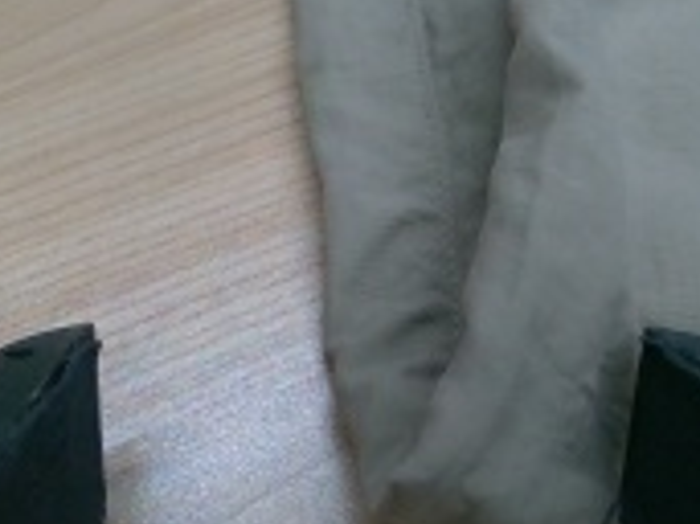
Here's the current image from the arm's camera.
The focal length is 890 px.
**Which is closer to where the photo was taken from, the surface at (591, 407) or the surface at (325, 88)?
[A] the surface at (325, 88) [B] the surface at (591, 407)**
B

**Compare the depth of the surface at (223, 137) and the surface at (632, 350). Which is farther?
[A] the surface at (632, 350) [B] the surface at (223, 137)**
B

**At what distance from the camera does the surface at (354, 104) appear?
[A] 20.8 centimeters [B] 5.8 centimeters [C] 13.5 centimeters [D] 8.8 centimeters**
C

**distance from camera to the surface at (693, 92)?
[A] 6.9 centimeters [B] 14.5 centimeters**
B

**i need the depth for the surface at (30, 34)
[A] 15.3 centimeters [B] 32.3 centimeters**
A

**So how far is the surface at (591, 407) from the surface at (223, 137)?
[A] 7.3 centimeters [B] 3.6 centimeters**
A

